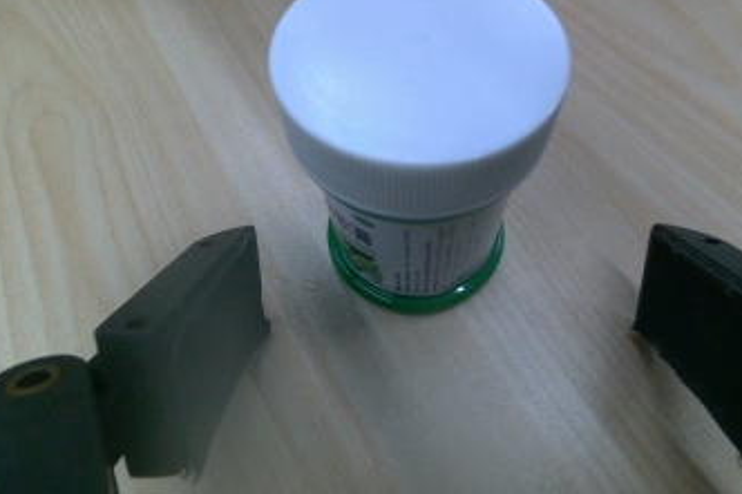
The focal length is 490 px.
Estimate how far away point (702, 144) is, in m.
0.126
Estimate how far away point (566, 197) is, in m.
0.119
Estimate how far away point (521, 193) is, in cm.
11.9
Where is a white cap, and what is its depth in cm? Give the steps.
Pixel: (421, 50)
Opposite edges: (276, 88), (566, 88)
Apparent size = 566 - 276 = 290 px
True size ~ 3.7 cm
Depth = focal length * true size / apparent size = 490 * 3.7 / 290 = 6.3 cm
